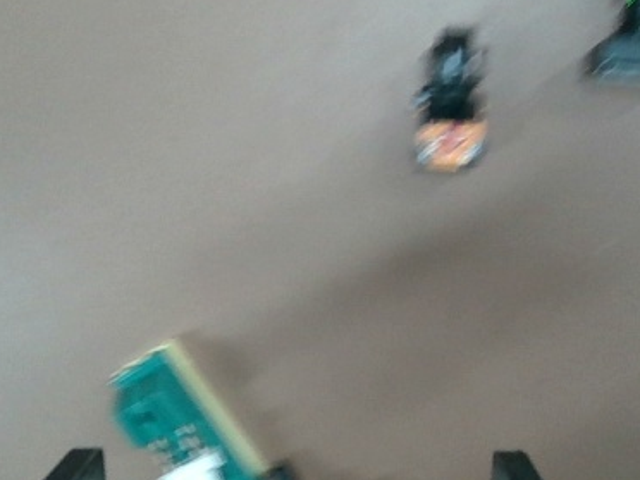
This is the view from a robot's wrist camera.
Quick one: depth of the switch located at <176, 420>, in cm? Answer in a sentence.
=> The distance between the lens and the switch located at <176, 420> is 42.6 centimeters.
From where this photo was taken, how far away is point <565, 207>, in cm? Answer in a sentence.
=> Relative to the camera, point <565, 207> sits at a depth of 39.5 centimeters.
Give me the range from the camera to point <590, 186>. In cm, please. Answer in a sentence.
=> Point <590, 186> is at a depth of 39.0 centimeters.
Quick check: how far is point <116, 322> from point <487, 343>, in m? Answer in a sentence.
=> The distance from point <116, 322> to point <487, 343> is 0.250 meters.
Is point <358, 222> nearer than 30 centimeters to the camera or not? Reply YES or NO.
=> NO
